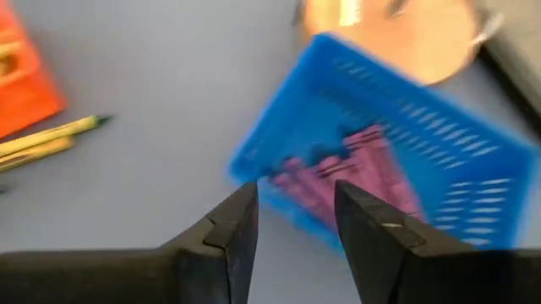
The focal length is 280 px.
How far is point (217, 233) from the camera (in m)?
0.064
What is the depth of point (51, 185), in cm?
18.9
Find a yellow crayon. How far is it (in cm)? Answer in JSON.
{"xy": [30, 154], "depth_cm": 18.8}
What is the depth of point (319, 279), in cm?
18.5
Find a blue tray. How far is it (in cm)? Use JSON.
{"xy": [467, 164], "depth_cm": 19.2}
